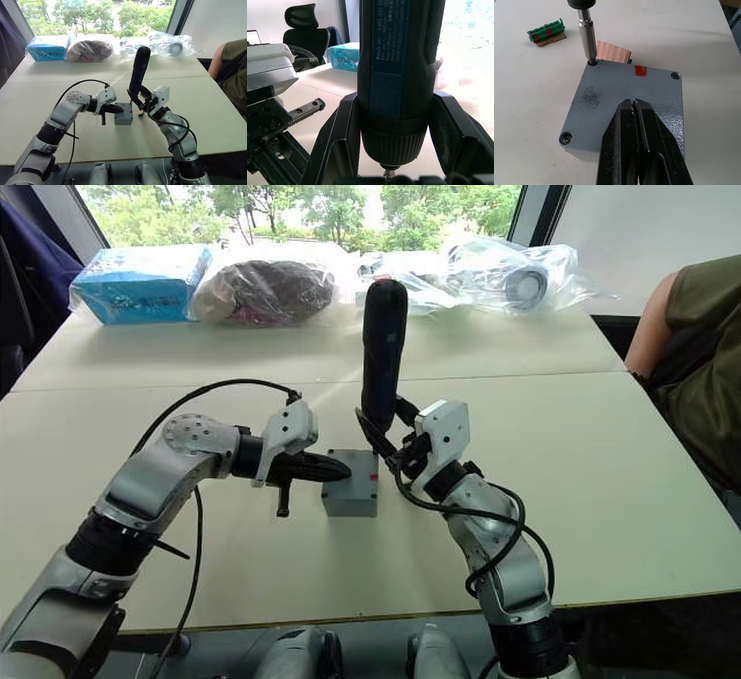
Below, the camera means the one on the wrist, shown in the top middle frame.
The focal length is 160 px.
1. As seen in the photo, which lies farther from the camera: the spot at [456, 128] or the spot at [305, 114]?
The spot at [305, 114]
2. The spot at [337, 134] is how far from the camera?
2.4 in
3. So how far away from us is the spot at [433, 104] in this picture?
3.1 in
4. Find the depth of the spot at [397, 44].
2.4 in
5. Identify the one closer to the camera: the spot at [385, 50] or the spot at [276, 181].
The spot at [385, 50]
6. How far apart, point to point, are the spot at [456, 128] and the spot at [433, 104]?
0.8 in
